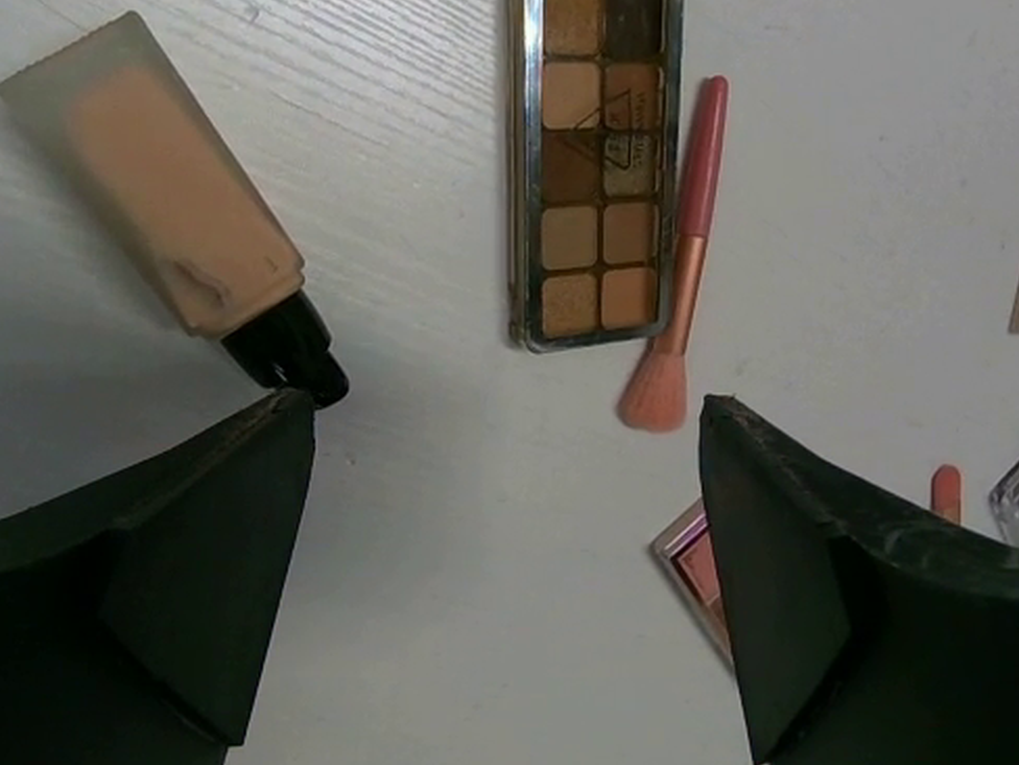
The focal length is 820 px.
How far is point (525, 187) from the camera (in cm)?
23.8
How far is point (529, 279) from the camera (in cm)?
24.7
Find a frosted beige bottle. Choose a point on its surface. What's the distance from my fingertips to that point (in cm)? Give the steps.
Where the fingertips would meet: pixel (501, 410), depth ~ 14.9 cm
Frosted beige bottle: pixel (109, 101), depth ~ 16.7 cm
Ahead = object depth - fingertip depth = 16.7 - 14.9 = 1.8 cm
Right of the fingertips ~ -8.1 cm
Down from the fingertips ~ -6.1 cm
Distance = sqrt(ahead**2 + right**2 + down**2) = sqrt(1.8**2 + (-8.1)**2 + (-6.1)**2) = 10.3 cm
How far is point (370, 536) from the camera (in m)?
0.25
